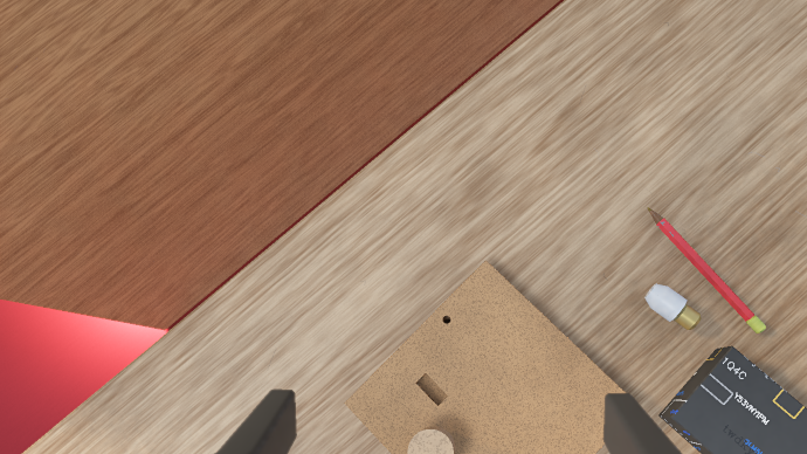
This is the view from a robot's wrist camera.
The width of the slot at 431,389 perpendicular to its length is 0.4in.
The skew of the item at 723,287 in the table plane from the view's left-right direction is 52°.
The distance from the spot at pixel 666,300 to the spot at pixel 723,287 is 1.7in.
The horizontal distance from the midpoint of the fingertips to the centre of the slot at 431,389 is 0.9in.
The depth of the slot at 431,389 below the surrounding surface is 0.4in.
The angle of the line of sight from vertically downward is 15°.
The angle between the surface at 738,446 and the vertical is 90°.
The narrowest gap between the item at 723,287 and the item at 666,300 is 0.8in.
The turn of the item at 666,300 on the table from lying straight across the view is 39°.
